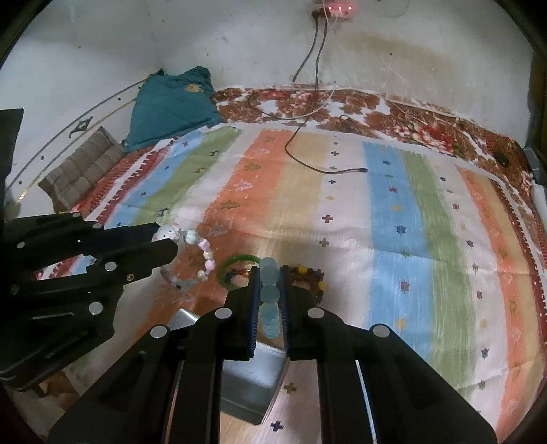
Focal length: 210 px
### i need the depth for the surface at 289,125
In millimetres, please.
About 641 mm

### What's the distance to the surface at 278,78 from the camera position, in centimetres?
About 81.6 cm

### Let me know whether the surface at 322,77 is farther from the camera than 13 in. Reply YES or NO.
YES

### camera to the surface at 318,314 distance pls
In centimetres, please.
About 7.7 cm

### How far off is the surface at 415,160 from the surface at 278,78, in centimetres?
About 71.4 cm

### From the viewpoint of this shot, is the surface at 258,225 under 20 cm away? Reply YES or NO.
NO

